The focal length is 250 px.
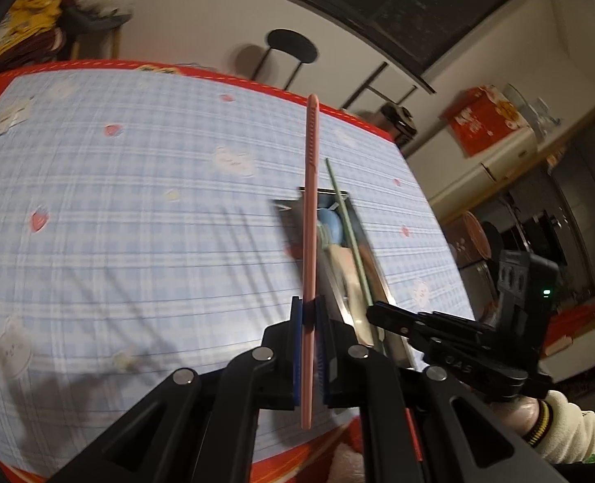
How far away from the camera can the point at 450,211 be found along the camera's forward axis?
6.198 ft

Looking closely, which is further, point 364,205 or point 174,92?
point 364,205

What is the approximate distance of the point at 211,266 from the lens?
260mm

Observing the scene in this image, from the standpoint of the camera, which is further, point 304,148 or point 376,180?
point 376,180

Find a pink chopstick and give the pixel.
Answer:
(311,210)

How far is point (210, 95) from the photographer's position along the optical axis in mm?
384

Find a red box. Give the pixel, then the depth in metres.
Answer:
[487,120], 1.284 metres

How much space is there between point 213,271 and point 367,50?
145.0 cm

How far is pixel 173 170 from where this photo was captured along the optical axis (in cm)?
28.4

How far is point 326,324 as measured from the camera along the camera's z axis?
3.78 inches

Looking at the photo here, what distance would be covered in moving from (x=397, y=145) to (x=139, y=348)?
5.012 ft

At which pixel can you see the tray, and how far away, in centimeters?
[286,214], 35.0 centimeters

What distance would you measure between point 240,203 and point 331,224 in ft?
0.44

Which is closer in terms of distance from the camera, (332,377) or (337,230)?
(332,377)

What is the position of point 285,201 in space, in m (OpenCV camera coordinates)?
(-0.018, -0.058, 0.361)

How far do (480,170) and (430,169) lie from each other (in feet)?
1.43

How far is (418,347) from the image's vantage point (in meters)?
0.16

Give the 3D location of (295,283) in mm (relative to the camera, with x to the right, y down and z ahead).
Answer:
(-3, 52, 305)

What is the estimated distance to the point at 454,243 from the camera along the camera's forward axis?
1.02m

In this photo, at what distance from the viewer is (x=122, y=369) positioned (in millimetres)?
164
